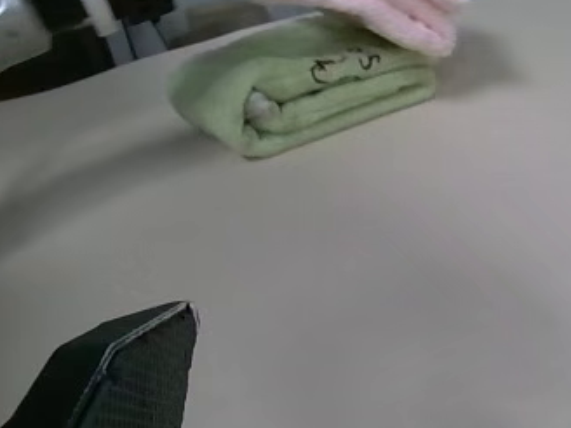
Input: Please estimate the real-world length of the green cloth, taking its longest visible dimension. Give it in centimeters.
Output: ~14.0 centimetres.
